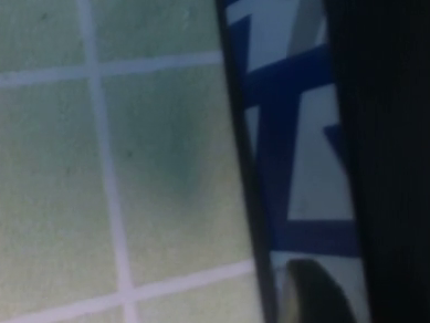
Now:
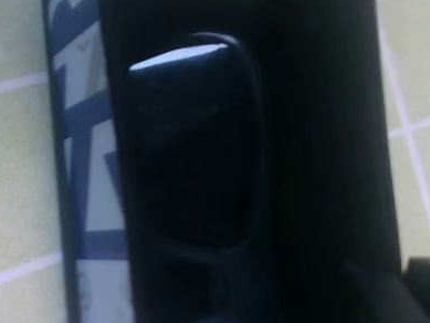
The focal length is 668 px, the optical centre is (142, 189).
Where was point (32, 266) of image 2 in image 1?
[189, 280]
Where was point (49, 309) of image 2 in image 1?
out of view
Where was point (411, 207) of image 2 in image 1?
out of view
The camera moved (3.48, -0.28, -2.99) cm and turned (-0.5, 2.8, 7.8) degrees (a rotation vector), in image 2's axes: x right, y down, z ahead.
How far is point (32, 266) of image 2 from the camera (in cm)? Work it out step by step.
Match in image 1: (189, 280)
Lens distortion: small
Without the rotation = (189, 280) rotated by (0.5, -2.8, -7.8) degrees = (168, 269)
Parallax in x = 168 − 32 = 136 px
Pixels from centre = 168 − 142 = 26 px
Depth = (focal length × move right − pixels from centre × move ahead) ÷ parallax = (668 × 3.48 − 26 × (-2.99)) ÷ 136 = (2324.64 − (-77.74)) ÷ 136 = 2402.38 ÷ 136 = 17.7 cm
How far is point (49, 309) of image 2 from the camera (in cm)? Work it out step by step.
Match in image 1: out of view, so can't triangulate
Depth ≈ 17.9 cm
